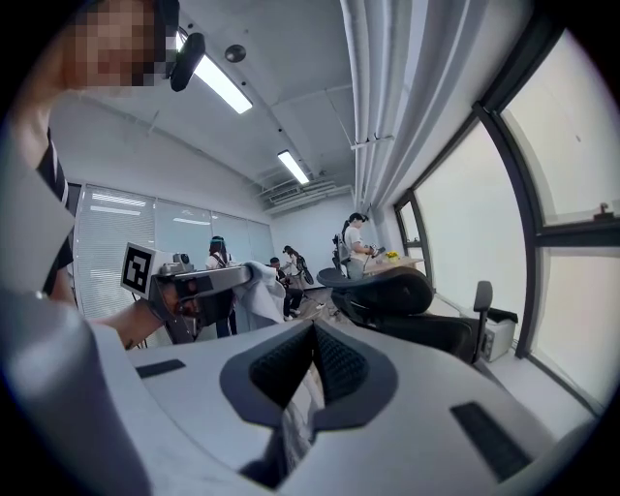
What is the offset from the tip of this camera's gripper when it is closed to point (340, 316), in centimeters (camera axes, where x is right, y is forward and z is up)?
(45.2, 211.2, -106.7)

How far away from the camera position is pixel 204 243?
2.288 metres

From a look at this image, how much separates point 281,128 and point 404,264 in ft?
9.684

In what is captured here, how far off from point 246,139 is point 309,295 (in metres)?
3.809

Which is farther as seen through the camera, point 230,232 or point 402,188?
point 230,232

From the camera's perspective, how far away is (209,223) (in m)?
2.451

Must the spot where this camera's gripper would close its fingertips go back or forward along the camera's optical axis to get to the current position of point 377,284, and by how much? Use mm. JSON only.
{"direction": "forward", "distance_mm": 197}

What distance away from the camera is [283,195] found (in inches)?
159.64

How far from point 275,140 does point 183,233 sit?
237.6 centimetres

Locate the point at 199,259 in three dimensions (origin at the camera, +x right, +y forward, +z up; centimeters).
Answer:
(-195.1, 213.2, -20.4)

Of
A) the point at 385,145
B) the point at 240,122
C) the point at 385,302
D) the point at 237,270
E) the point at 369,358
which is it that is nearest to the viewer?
the point at 369,358

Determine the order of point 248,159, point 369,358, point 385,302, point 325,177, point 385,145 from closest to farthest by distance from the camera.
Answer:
point 369,358, point 385,302, point 385,145, point 248,159, point 325,177

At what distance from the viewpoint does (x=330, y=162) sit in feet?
10.819

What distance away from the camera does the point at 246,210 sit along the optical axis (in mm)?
3545

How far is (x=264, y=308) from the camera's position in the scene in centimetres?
19.3

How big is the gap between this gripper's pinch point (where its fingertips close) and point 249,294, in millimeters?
124

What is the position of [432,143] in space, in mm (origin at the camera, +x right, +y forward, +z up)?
(1013, 874, 878)

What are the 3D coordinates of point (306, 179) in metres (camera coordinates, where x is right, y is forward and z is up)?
(-0.142, 3.070, 1.500)

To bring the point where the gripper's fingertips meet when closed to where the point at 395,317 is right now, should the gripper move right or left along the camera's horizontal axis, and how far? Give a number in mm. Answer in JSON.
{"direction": "right", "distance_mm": 213}

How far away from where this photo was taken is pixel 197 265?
207.0 cm

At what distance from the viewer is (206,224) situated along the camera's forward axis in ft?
7.838

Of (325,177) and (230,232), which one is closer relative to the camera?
(230,232)

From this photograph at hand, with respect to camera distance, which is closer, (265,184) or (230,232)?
(230,232)

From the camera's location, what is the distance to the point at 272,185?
3.974 metres

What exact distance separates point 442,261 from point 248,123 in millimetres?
3574

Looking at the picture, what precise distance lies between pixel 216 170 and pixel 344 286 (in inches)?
146.02

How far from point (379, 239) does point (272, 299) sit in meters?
3.668
